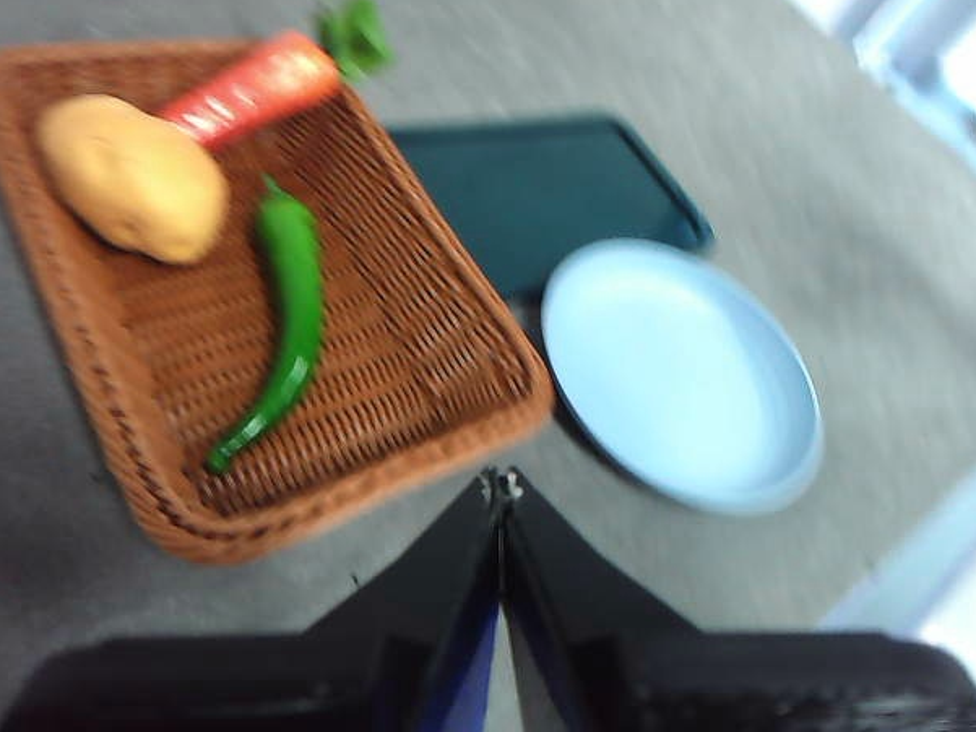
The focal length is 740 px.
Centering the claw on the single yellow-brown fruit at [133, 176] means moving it 17 cm left and 2 cm up.
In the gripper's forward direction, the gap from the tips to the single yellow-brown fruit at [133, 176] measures 24 cm.
